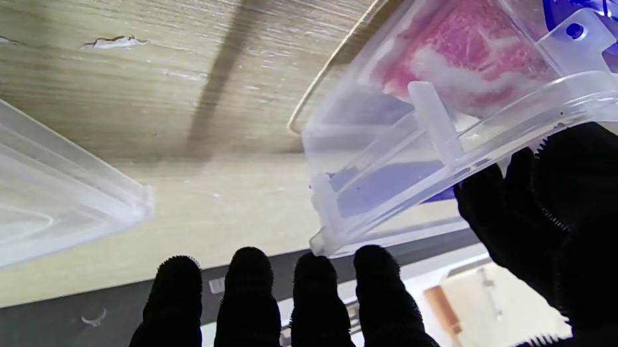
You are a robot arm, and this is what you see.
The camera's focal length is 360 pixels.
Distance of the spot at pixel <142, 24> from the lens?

About 111 millimetres.

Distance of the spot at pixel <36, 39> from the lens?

About 106 millimetres.

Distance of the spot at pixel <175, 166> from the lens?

About 200 millimetres.

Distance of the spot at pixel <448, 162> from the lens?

About 86 millimetres.

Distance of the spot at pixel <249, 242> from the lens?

About 406 millimetres.

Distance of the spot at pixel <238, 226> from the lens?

About 340 millimetres.

